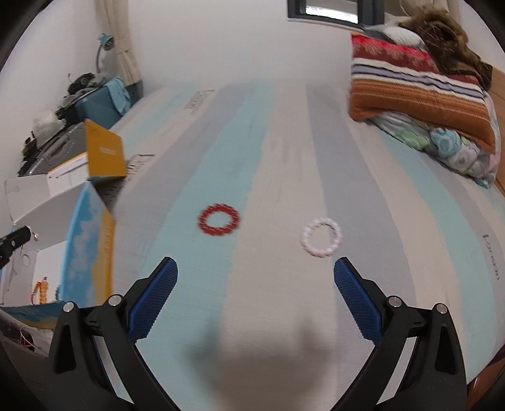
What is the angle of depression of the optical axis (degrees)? about 46 deg
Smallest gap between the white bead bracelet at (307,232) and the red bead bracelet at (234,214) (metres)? about 0.110 m
